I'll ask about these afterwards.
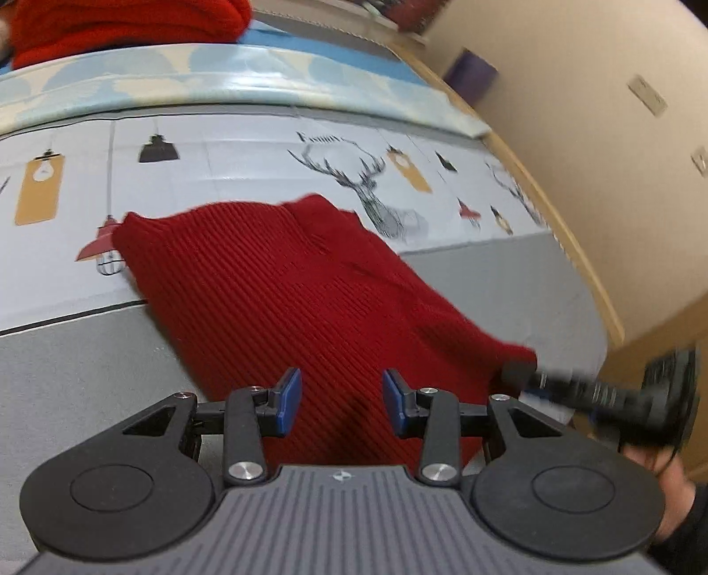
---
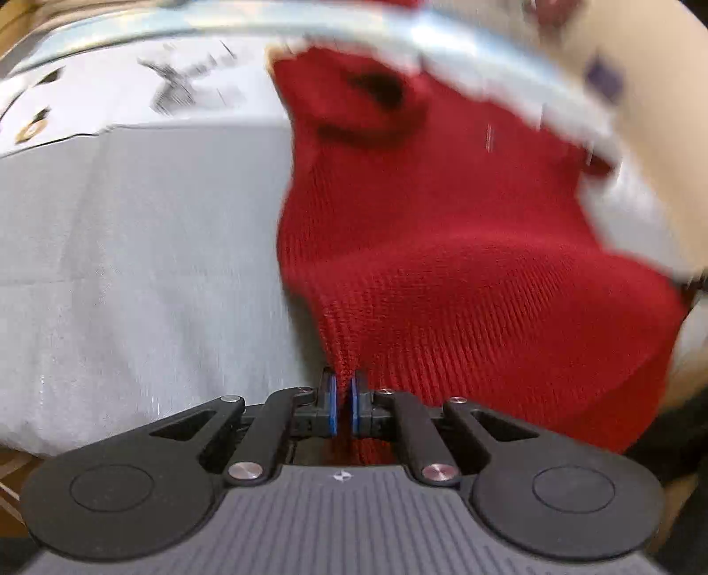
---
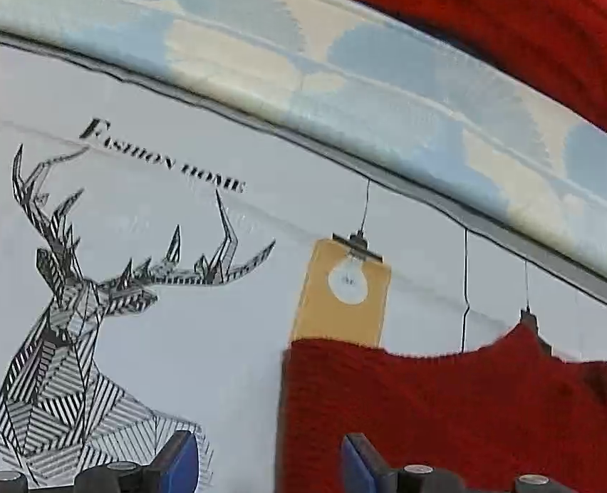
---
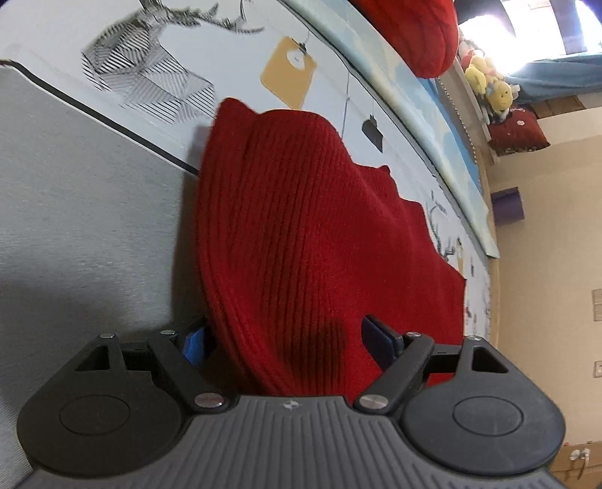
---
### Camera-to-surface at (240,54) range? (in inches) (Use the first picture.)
21.8 in

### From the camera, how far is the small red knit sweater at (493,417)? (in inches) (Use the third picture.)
13.1 in

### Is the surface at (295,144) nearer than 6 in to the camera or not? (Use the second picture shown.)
No

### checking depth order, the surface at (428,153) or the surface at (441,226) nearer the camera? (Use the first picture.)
The surface at (441,226)

